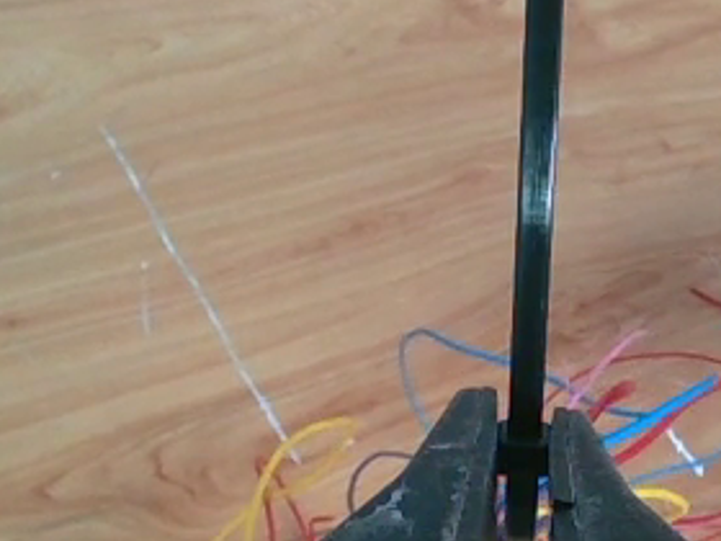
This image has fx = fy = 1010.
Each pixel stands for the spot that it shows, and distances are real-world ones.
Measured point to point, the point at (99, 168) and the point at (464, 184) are 16.1 cm apart.
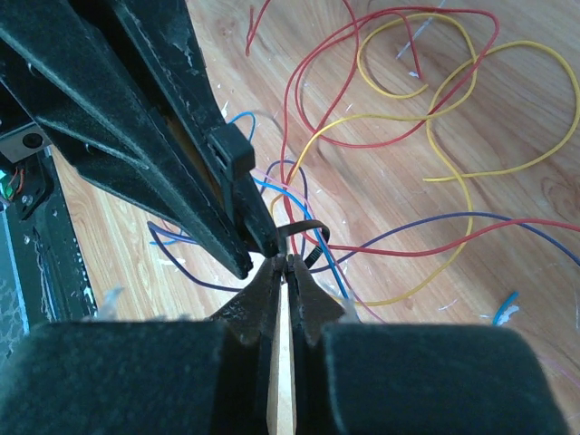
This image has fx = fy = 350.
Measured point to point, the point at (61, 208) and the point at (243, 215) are 42.2 cm apart.
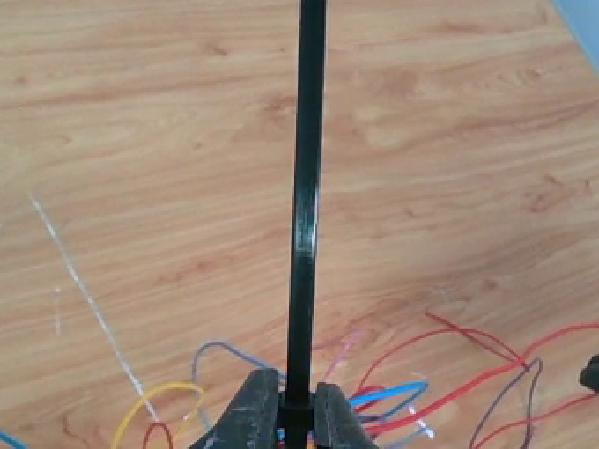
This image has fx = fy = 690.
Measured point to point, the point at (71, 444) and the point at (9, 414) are 3.7 cm apart.
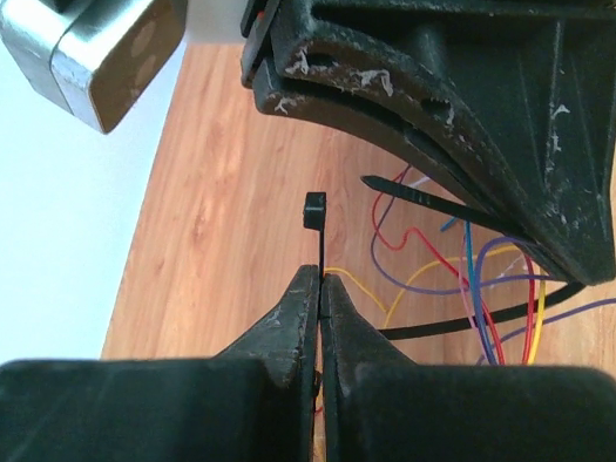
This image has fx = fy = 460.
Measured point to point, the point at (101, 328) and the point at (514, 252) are 49.4 cm apart.
